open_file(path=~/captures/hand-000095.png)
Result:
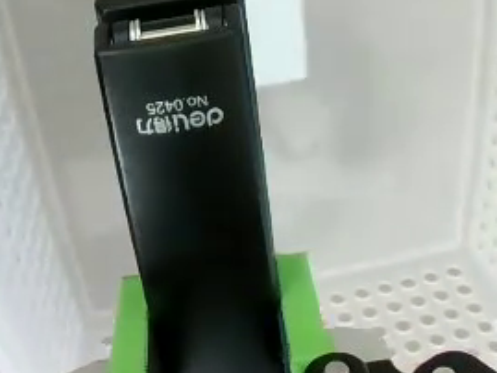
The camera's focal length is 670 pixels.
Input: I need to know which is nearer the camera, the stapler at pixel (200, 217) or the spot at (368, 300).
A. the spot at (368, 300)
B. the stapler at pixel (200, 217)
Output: B.
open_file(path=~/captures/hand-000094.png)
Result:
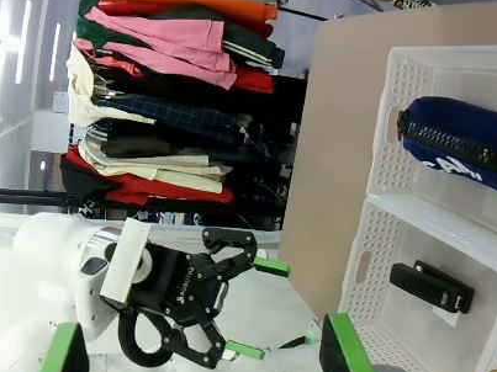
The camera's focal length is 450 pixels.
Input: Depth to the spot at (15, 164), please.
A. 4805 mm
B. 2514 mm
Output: A.
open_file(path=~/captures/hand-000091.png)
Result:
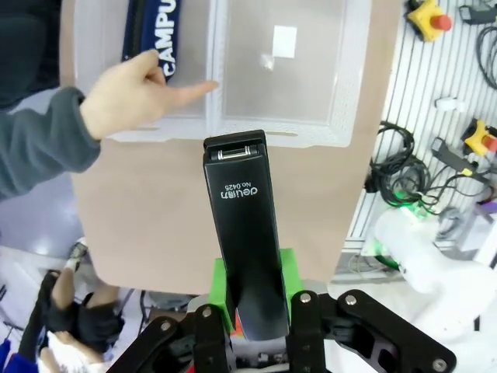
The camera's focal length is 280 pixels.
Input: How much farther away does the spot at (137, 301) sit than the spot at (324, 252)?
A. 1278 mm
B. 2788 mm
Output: A.
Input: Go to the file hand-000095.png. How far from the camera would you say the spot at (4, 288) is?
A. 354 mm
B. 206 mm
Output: B.
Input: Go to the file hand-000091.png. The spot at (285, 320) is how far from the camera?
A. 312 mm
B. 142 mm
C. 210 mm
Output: B.
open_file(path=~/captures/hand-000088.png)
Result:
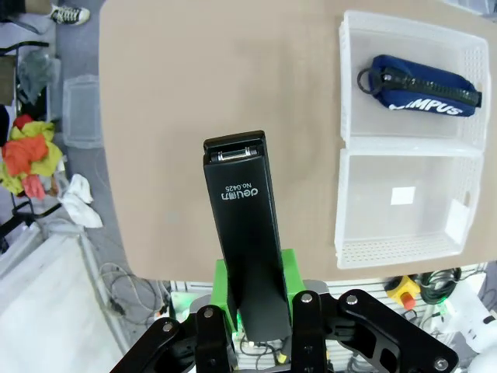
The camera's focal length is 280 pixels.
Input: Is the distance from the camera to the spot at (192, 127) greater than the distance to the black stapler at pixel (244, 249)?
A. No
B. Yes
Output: B.
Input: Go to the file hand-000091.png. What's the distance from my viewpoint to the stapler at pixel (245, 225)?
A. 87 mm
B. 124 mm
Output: B.
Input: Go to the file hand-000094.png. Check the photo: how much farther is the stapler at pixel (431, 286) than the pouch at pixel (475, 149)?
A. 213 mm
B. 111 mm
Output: B.
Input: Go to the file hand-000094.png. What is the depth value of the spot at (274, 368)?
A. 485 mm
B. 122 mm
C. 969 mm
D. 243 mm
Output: C.
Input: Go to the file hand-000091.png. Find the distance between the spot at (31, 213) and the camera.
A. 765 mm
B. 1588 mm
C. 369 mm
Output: B.
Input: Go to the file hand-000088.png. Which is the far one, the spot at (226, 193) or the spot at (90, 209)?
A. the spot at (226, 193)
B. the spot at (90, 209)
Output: B.
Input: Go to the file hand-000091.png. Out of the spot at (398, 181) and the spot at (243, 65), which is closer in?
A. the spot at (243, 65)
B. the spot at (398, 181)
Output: A.
